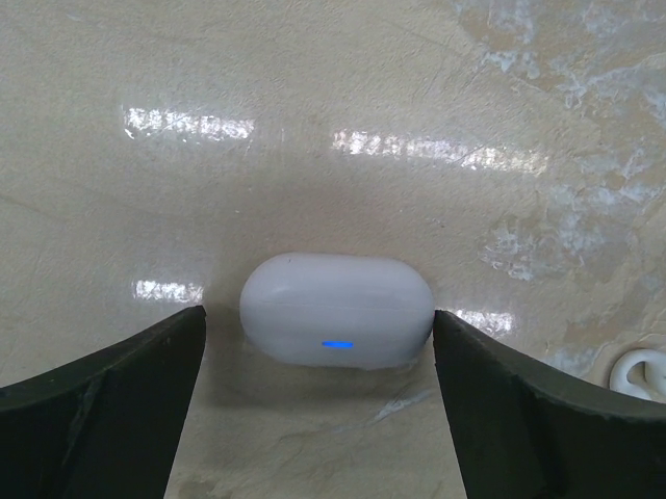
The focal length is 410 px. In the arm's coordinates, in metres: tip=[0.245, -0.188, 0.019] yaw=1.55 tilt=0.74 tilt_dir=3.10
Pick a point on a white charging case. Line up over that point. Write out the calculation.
White charging case: at (335, 309)
Going straight down, the gripper lands at: (317, 319)
Gap right in the picture ≈ 0.007 m
Gap up in the picture ≈ 0.008 m
Picture right, in the arm's axes = (cos(yaw), sin(yaw)) = (cos(1.55), sin(1.55)) = (0.021, 1.000)
Picture up, in the arm's axes = (-sin(yaw), cos(yaw)) = (-1.000, 0.021)
Move = gap right · picture right + gap up · picture up = 0.007 · (0.021, 1.000) + 0.008 · (-1.000, 0.021) = (-0.008, 0.007) m
Goal = tip + move = (0.245, -0.188) + (-0.008, 0.007) = (0.237, -0.181) m
Length of the move = √((-0.008)² + 0.007²) = 0.011 m
Lined up already (within 0.02 m)? 0.011 < 0.02, so yes
